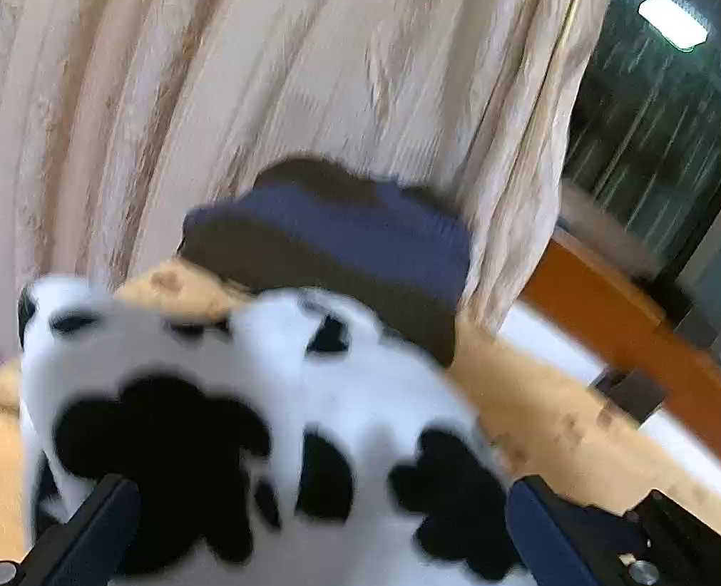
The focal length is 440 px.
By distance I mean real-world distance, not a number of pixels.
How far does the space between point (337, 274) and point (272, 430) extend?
0.757ft

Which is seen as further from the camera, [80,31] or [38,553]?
[80,31]

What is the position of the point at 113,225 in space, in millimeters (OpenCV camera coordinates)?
(-376, -114, 597)

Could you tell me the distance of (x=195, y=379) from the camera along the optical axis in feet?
0.520

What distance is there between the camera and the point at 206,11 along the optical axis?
447 mm

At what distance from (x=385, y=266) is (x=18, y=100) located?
601 millimetres

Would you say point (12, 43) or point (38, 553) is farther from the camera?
point (12, 43)

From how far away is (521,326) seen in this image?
0.592 m

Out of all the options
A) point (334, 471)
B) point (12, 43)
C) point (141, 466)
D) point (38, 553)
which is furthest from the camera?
point (12, 43)

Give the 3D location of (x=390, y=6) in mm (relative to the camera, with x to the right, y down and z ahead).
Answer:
(46, -371, 477)

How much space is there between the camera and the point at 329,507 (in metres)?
0.148

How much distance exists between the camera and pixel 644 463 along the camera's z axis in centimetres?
52.2

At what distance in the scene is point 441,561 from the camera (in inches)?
5.80

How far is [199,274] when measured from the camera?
37.5 centimetres

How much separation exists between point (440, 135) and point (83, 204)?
0.557 m

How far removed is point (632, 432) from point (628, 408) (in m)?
0.055

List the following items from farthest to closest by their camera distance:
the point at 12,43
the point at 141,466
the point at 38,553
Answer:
1. the point at 12,43
2. the point at 141,466
3. the point at 38,553

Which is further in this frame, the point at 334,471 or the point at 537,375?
the point at 537,375

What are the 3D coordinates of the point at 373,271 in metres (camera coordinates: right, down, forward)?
(0.012, -0.019, 0.402)

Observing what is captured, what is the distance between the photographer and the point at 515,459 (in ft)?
1.256

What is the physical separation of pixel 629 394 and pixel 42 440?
2.232ft

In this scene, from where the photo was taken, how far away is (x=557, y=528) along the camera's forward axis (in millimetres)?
75

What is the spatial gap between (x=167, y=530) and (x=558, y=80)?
475 millimetres
